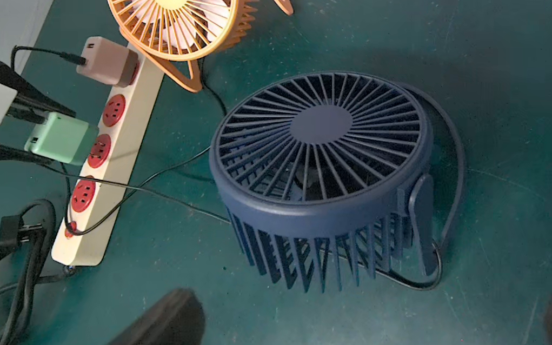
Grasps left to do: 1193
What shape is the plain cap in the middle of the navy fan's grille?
Round, like a disc.

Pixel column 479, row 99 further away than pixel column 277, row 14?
no

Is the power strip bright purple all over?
No, it's white with red sockets.

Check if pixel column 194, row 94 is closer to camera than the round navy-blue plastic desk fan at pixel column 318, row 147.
no

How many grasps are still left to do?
1193 grasps.

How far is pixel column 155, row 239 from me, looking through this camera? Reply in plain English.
Pixel column 155, row 239 is at a depth of 43.6 cm.

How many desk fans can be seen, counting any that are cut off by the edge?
Two.

